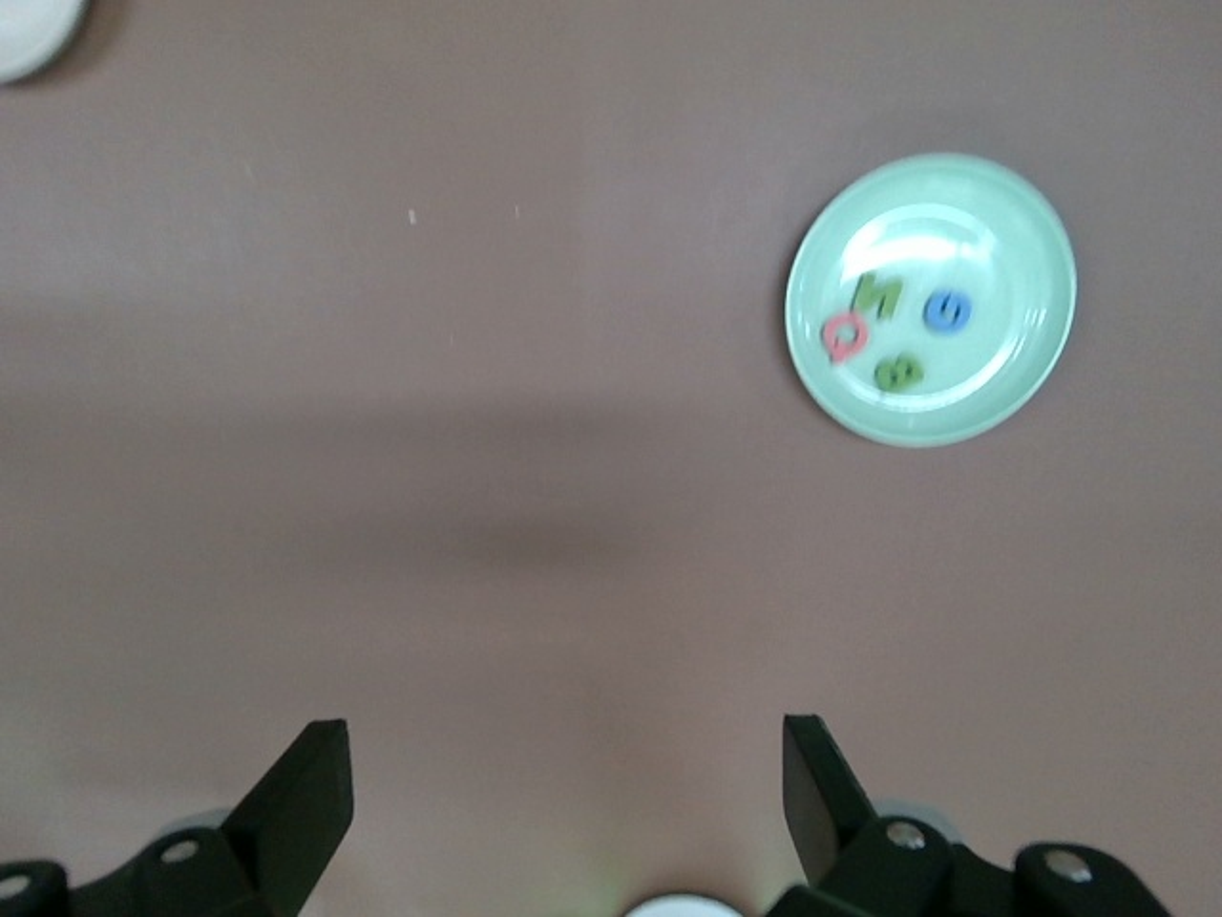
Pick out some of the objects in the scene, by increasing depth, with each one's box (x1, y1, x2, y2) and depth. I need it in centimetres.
light green plate: [787, 155, 1077, 447]; 53.5 cm
green letter: [852, 273, 903, 319]; 54.0 cm
pink letter: [823, 311, 869, 363]; 54.8 cm
green letter: [874, 353, 924, 394]; 54.9 cm

